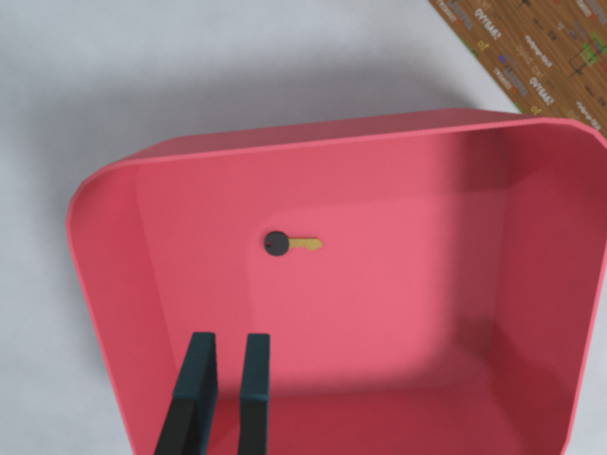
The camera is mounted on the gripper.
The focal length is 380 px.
Given 400 mm, is the key @ 287,243 nearer the camera than that? Return a boolean.
Answer:
True
How far does the bin @ 392,291 lie from the point of view of this shot?
Answer:
The distance from the camera to the bin @ 392,291 comes out to 291 mm.
How far are the point at 545,284 and the bin @ 392,291 from each other?
Answer:
As the crow flies, the point at 545,284 to the bin @ 392,291 is 95 mm.
So how far is the key @ 287,243 from the point at 341,119?
Answer:
The key @ 287,243 and the point at 341,119 are 90 mm apart.
